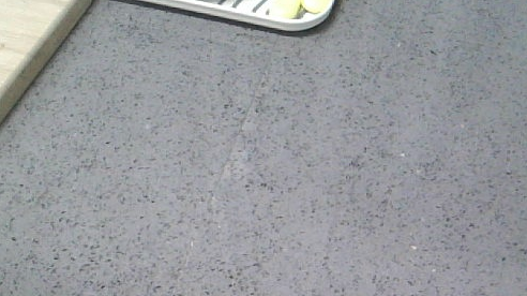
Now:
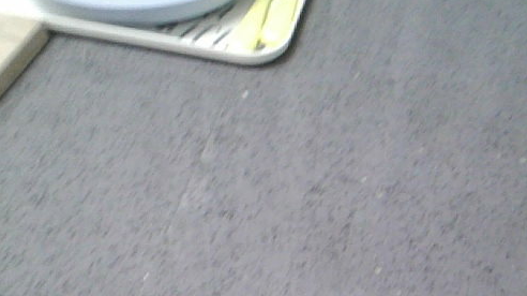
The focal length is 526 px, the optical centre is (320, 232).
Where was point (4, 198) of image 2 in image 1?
[57, 163]
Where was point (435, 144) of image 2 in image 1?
[476, 119]
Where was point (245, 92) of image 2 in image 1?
[286, 60]
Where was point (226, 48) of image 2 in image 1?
[267, 14]
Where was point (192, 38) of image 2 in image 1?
[233, 2]
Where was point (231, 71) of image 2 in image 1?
[273, 37]
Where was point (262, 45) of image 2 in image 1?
[304, 11]
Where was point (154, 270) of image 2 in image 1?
[199, 239]
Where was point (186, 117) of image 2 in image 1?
[229, 85]
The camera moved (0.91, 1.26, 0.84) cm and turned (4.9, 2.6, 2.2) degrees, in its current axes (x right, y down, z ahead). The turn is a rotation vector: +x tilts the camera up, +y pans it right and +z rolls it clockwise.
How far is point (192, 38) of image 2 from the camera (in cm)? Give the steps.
Match in image 1: (233, 2)
Lens distortion: small
Without the rotation = (233, 2) rotated by (-4.9, -2.6, -2.2) degrees = (204, 56)
Shift in y = 56 - 38 = 18 px
Pixels from centre = 56 - 232 = -176 px
Depth = (focal length * move down - pixels from centre * move ahead) / shift = (526 * 1.26 - (-176) * 0.84) / 18 = (662.76 - (-147.84)) / 18 = 810.6 / 18 = 45.0 cm
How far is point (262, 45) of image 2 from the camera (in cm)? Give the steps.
Match in image 1: (304, 11)
Lens distortion: small
Without the rotation = (304, 11) rotated by (-4.9, -2.6, -2.2) degrees = (274, 63)
Shift in y = 63 - 45 = 18 px
Pixels from centre = 63 - 232 = -169 px
Depth = (focal length * move down - pixels from centre * move ahead) / shift = (526 * 1.26 - (-169) * 0.84) / 18 = (662.76 - (-141.96)) / 18 = 804.72 / 18 = 44.7 cm
